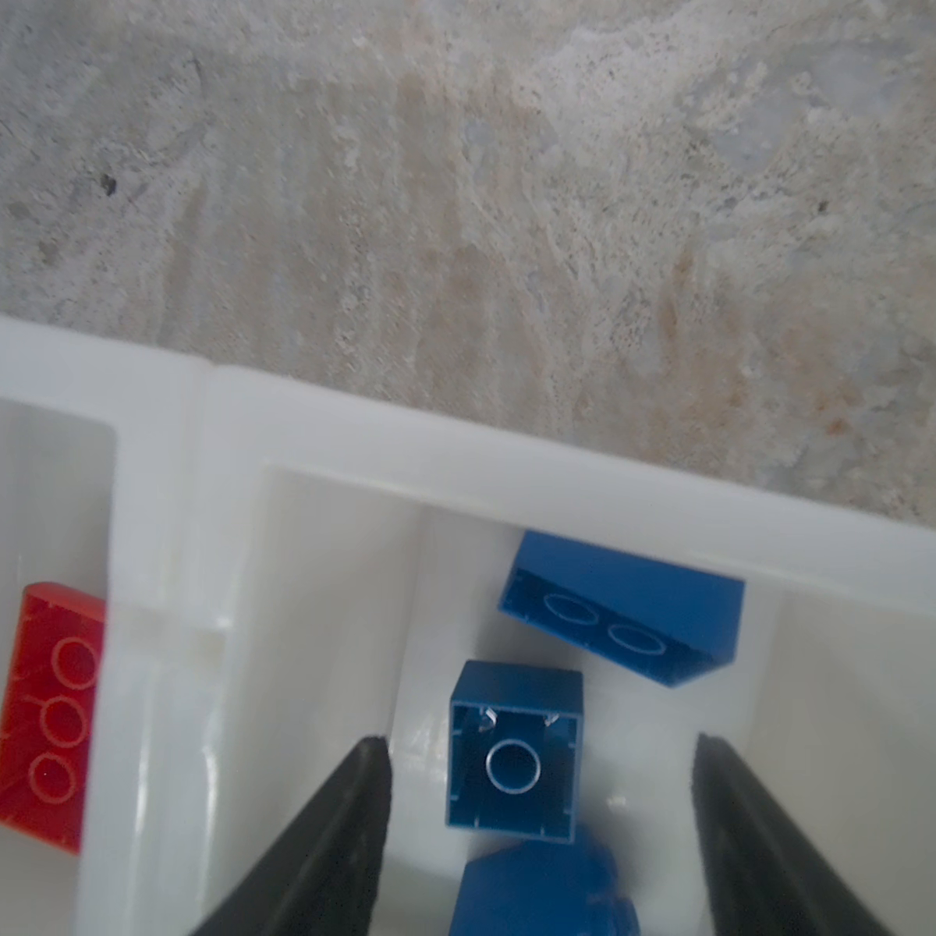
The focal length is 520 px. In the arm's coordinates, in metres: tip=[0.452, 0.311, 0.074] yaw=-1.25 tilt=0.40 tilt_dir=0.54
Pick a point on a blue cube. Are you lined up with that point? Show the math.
Blue cube: at (515, 707)
Where the gripper would land: (555, 646)
Error right in the image ≈ -0.008 m
Error up in the image ≈ -0.006 m
Image right, in the arm's axes = (cos(yaw), sin(yaw)) = (cos(-1.25), sin(-1.25)) = (0.315, -0.949)
Image up, in the arm's axes = (-sin(yaw), cos(yaw)) = (0.949, 0.315)
Move = error right · image right + error up · image up = -0.008 · (0.315, -0.949) + (-0.006) · (0.949, 0.315) = (-0.008, 0.006) m
Goal = tip + move = (0.452, 0.311) + (-0.008, 0.006) = (0.444, 0.317) m
Distance to move = √((-0.008)² + 0.006²) = 0.010 m
Lined up (within 0.02 m)? 0.010 < 0.02, so yes
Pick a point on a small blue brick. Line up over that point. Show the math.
Small blue brick: at (541, 888)
Where the gripper would land: (555, 646)
Error right in the image ≈ -0.003 m
Error up in the image ≈ -0.055 m
Image right, in the arm's axes = (cos(yaw), sin(yaw)) = (cos(-1.25), sin(-1.25)) = (0.315, -0.949)
Image up, in the arm's axes = (-sin(yaw), cos(yaw)) = (0.949, 0.315)
Move = error right · image right + error up · image up = -0.003 · (0.315, -0.949) + (-0.055) · (0.949, 0.315) = (-0.053, -0.014) m
Goal = tip + move = (0.452, 0.311) + (-0.053, -0.014) = (0.399, 0.297) m
Distance to move = √((-0.053)² + (-0.014)²) = 0.055 m
Lined up before moving (within 0.02 m)? 0.055 ≥ 0.02, so no
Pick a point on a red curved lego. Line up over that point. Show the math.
Red curved lego: at (37, 781)
Where the gripper would land: (555, 646)
Error right in the image ≈ -0.140 m
Error up in the image ≈ -0.032 m
Image right, in the arm's axes = (cos(yaw), sin(yaw)) = (cos(-1.25), sin(-1.25)) = (0.315, -0.949)
Image up, in the arm's axes = (-sin(yaw), cos(yaw)) = (0.949, 0.315)
Move = error right · image right + error up · image up = -0.140 · (0.315, -0.949) + (-0.032) · (0.949, 0.315) = (-0.074, 0.123) m
Goal = tip + move = (0.452, 0.311) + (-0.074, 0.123) = (0.378, 0.434) m
Distance to move = √((-0.074)² + 0.123²) = 0.144 m
Lined up before moving (within 0.02 m)? 0.144 ≥ 0.02, so no
